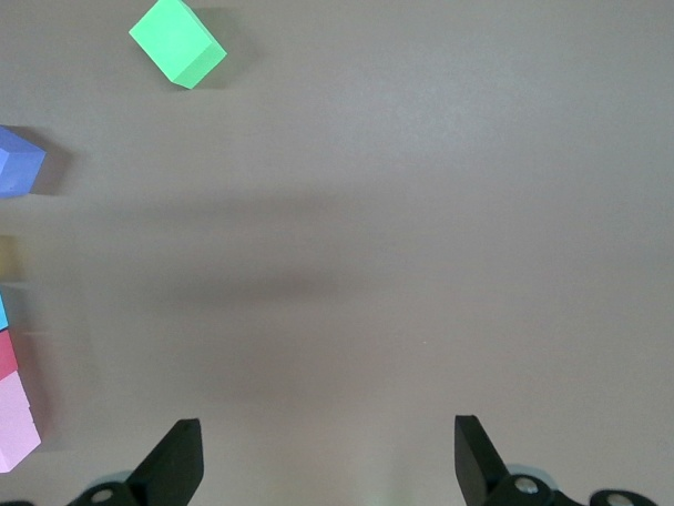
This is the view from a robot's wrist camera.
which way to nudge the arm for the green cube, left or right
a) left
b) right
a

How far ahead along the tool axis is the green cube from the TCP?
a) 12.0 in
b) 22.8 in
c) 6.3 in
a

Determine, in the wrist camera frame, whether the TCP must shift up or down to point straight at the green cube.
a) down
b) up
b

